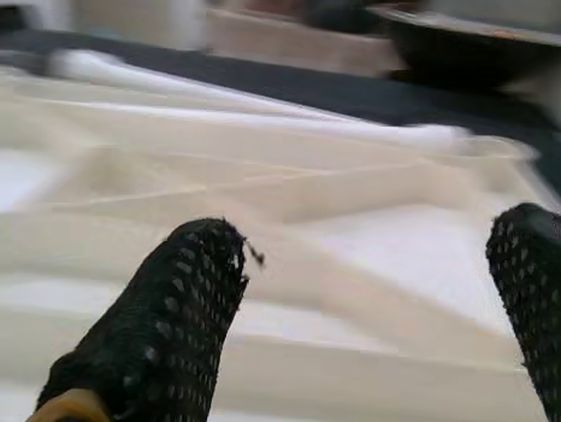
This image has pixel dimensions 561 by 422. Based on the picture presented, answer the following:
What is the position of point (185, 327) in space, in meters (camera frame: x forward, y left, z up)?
(0.073, 0.014, -0.017)

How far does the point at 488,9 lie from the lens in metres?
0.821

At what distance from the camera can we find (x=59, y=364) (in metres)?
0.064

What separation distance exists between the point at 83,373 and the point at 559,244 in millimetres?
70

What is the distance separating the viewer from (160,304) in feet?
0.228

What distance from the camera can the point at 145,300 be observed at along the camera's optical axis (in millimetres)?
70

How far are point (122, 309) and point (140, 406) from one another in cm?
1.5

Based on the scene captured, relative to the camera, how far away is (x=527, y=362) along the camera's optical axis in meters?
0.079

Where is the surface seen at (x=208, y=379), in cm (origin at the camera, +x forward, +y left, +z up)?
(7.9, 1.1, -2.7)

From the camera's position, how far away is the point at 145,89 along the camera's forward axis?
504 millimetres

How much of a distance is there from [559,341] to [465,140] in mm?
411

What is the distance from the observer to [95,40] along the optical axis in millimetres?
794

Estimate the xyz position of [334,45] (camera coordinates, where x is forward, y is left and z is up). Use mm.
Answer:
(932, -104, 317)

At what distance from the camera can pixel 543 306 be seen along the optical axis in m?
0.073

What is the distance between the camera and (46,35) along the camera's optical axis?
76.8 centimetres
